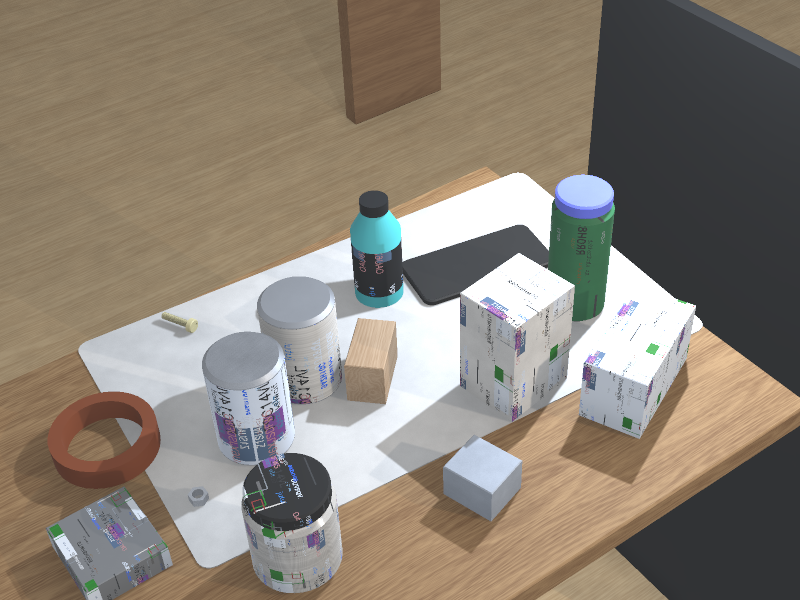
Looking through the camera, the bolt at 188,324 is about 1.22 metres away.
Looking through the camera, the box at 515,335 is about 1.04 metres away.
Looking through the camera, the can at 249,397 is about 1.02 metres away.
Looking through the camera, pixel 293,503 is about 0.93 metres away.
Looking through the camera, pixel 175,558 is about 1.01 metres away.
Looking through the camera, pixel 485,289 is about 1.08 metres away.
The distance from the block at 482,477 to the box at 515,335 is 0.13 metres.
